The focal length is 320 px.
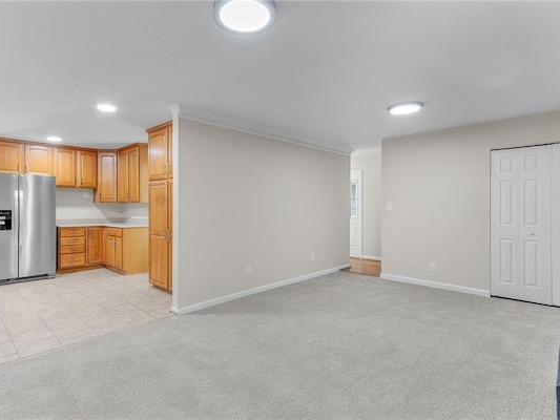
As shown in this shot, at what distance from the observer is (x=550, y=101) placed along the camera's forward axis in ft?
12.3

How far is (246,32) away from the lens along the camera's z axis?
2.03 metres

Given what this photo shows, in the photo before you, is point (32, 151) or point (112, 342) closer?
point (112, 342)

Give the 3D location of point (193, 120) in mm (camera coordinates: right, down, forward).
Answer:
(-1036, -1075, 3812)

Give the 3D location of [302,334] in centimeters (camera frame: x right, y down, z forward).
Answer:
(21, 121, 318)

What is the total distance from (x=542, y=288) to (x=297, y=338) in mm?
3356

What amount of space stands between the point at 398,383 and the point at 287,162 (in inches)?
141

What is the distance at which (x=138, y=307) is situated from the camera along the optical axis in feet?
12.9

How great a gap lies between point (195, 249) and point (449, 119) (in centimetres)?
368

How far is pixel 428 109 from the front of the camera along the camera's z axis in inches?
156

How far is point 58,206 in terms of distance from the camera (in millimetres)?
6208

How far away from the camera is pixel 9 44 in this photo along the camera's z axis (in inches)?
84.3

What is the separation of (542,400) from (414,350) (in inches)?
34.1

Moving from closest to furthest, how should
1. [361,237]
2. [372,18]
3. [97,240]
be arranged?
1. [372,18]
2. [97,240]
3. [361,237]

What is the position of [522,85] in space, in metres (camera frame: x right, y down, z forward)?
(2.27, -1.17, 3.21)

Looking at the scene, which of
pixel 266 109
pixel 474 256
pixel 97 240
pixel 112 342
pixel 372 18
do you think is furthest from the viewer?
pixel 97 240

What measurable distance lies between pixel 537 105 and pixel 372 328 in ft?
10.3

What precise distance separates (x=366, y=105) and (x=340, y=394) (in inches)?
115

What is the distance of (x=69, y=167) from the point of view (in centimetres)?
596

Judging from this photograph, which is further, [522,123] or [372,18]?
[522,123]

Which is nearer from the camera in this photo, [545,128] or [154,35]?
[154,35]

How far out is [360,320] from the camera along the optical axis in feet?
11.8

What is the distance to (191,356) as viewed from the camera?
2659 mm
